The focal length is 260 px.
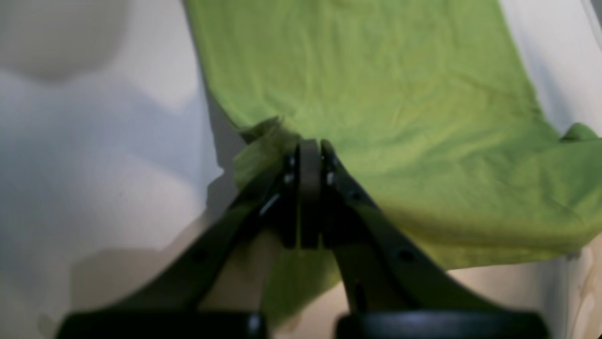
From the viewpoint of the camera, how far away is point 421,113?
0.250m

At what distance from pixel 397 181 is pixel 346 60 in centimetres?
11.7

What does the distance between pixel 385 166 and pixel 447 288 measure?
169 mm

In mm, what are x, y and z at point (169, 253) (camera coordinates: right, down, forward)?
(-92, 56, 173)

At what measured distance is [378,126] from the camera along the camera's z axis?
227 millimetres

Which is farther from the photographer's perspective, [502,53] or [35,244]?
[502,53]

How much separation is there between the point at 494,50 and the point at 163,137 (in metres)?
0.353

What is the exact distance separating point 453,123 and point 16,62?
357 millimetres

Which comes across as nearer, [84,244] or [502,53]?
[84,244]

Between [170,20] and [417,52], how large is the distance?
225 millimetres

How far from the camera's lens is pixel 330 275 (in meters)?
0.191

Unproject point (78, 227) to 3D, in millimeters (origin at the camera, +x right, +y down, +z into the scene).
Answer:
(-145, 36, 162)

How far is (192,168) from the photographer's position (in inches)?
7.25

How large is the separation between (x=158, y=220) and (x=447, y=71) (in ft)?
0.966

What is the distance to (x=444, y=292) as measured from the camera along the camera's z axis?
0.170 feet

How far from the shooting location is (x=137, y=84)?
0.183 metres

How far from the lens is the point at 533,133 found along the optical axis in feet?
0.946

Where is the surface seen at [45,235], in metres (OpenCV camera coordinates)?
(-0.162, 0.040, 0.156)

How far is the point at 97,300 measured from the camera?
0.159 metres

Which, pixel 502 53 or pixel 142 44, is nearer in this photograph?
pixel 142 44

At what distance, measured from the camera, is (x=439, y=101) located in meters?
0.258
